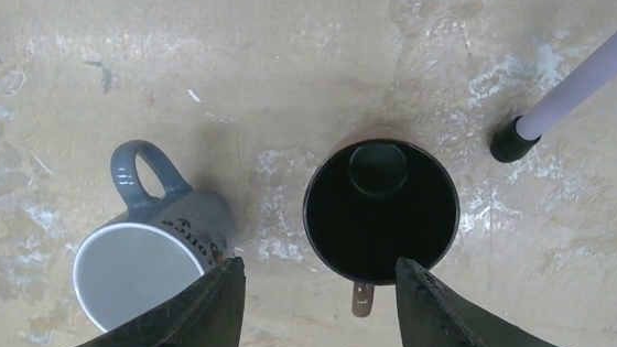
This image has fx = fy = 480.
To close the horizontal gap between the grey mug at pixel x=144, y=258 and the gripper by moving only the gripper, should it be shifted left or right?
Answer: left
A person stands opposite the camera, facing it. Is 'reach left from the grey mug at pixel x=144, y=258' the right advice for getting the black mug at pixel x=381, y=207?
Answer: yes
